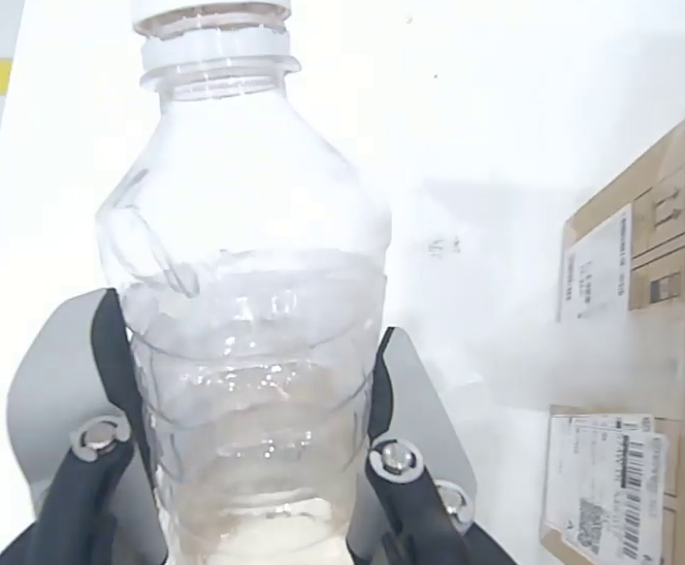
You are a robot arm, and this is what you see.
The spot at pixel 373,167 is at a depth of 41.9cm.
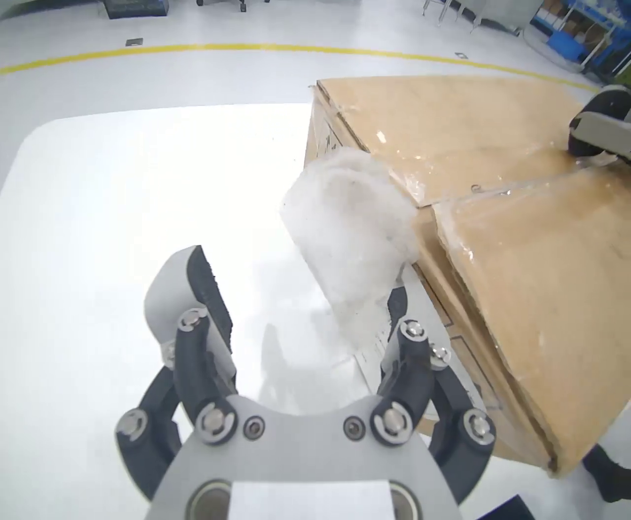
The box seen at 494,192 is at a depth of 12.5cm.
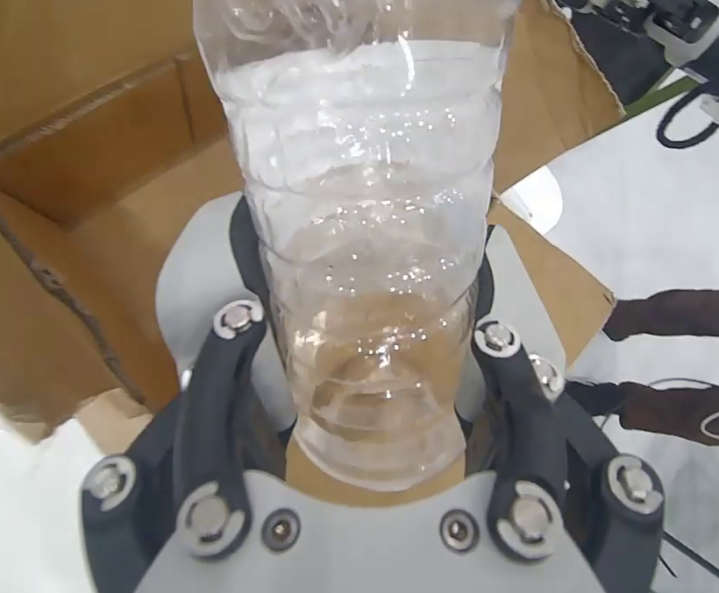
The open cardboard box seen at 49,117 is at a depth of 26.7cm.
